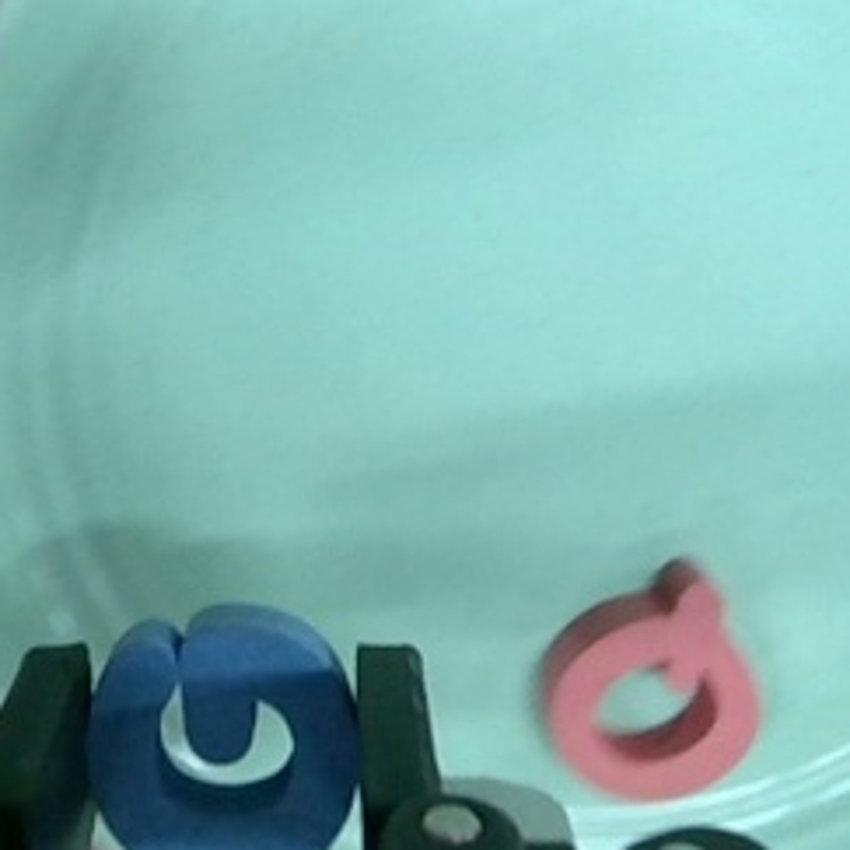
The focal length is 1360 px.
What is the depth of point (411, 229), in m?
0.192
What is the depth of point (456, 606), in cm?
20.4
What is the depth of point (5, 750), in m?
0.133
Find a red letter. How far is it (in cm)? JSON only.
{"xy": [655, 666], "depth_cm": 20.4}
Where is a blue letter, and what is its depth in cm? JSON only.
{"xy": [215, 750], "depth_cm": 14.7}
